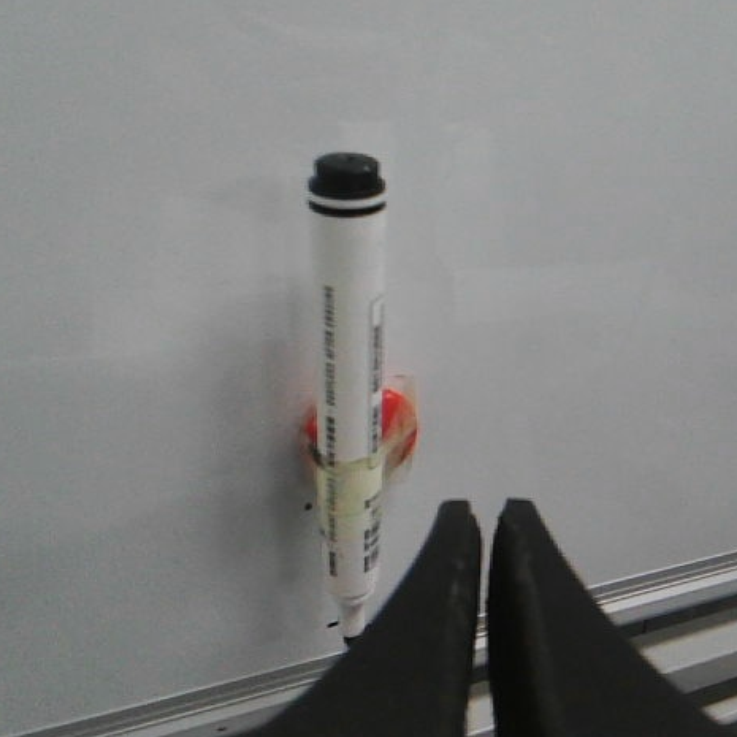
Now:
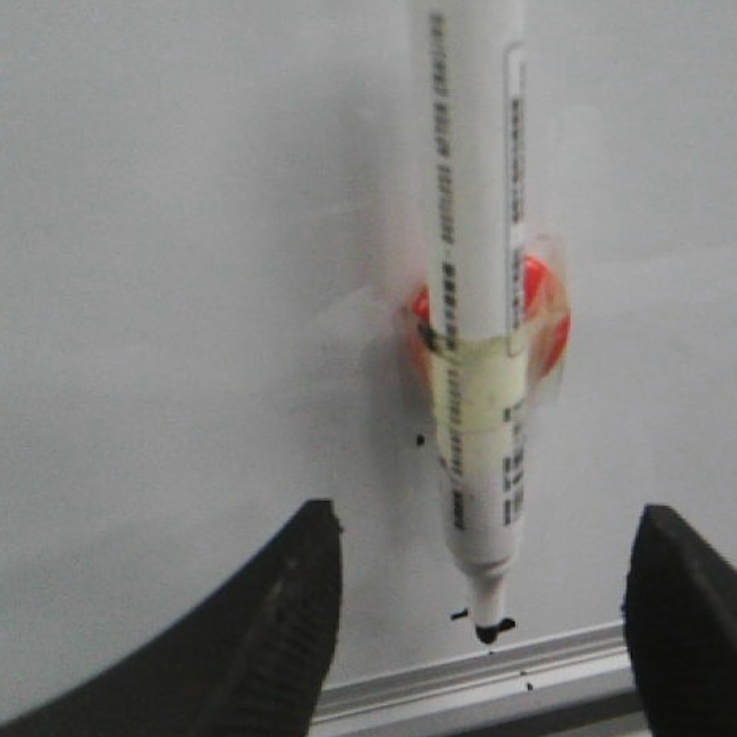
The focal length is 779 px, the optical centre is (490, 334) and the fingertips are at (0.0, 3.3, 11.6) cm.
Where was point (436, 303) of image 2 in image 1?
[321, 436]
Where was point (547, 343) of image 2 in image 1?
[399, 448]
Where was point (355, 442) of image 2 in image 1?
[260, 514]
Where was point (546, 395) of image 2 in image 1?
[398, 478]
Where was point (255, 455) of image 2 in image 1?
[188, 531]
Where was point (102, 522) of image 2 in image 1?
[75, 586]
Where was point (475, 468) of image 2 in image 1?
[344, 537]
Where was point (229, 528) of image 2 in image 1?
[166, 580]
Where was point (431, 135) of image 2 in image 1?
[322, 346]
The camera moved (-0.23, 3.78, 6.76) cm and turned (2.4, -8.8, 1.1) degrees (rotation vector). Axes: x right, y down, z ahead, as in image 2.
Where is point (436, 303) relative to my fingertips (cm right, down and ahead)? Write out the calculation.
Same point in image 1: (321, 436)
Lens distortion: small
With the camera's turn undone = (321, 436) rotated by (-2.4, 8.8, -1.1) degrees = (445, 469)
Parallax in y = 469 − 303 = 166 px
Pixels from centre = 469 − 334 = 135 px
Depth = (focal length × move down − pixels from centre × move ahead) ÷ parallax = (779 × 3.78 − 135 × 6.76) ÷ 166 = (2944.62 − 912.6) ÷ 166 = 2032.02 ÷ 166 = 12.2 cm
Right of the camera = (x − centre x) × depth ÷ focal length = (436 − 490) × 12.2 ÷ 779 = -0.8 cm
Down from the camera = (y − centre y) × depth ÷ focal length = (303 − 334) × 12.2 ÷ 779 = -0.5 cm
Offset = (right, down, depth) − fingertips = (-0.8, -0.5, 12.2) − (0.0, 3.3, 11.6) = (-0.8, -3.8, 0.6) cm
Between the fingers? no
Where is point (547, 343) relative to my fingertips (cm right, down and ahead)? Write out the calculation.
Same point in image 1: (399, 448)
Lens distortion: small
With the camera's turn undone = (399, 448) rotated by (-2.4, 8.8, -1.1) degrees = (521, 481)
Parallax in y = 481 − 343 = 138 px
Pixels from centre = 481 − 334 = 147 px
Depth = (focal length × move down − pixels from centre × move ahead) ÷ parallax = (779 × 3.78 − 147 × 6.76) ÷ 138 = (2944.62 − 993.72) ÷ 138 = 1950.9 ÷ 138 = 14.1 cm
Right of the camera = (x − centre x) × depth ÷ focal length = (547 − 490) × 14.1 ÷ 779 = 1.0 cm
Down from the camera = (y − centre y) × depth ÷ focal length = (343 − 334) × 14.1 ÷ 779 = 0.2 cm
Offset = (right, down, depth) − fingertips = (1.0, 0.2, 14.1) − (0.0, 3.3, 11.6) = (1.0, -3.1, 2.5) cm
Between the fingers? no
